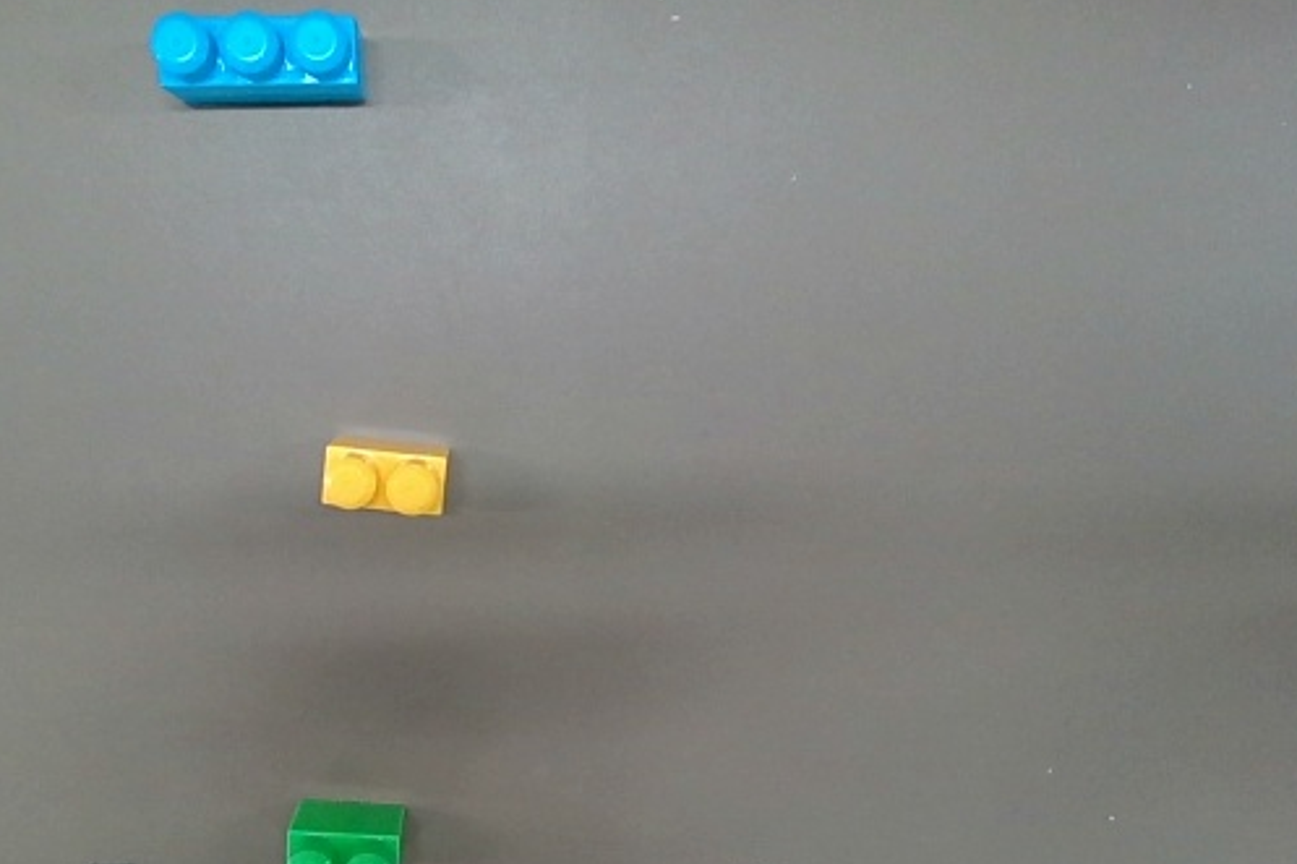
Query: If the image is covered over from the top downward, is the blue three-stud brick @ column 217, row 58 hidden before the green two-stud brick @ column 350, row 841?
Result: Yes
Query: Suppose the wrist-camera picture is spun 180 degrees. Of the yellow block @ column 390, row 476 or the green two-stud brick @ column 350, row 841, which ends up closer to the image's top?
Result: The green two-stud brick
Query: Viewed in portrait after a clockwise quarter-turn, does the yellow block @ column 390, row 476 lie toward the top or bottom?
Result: Top
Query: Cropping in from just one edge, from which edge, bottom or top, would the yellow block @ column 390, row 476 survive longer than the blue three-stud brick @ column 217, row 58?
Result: Top
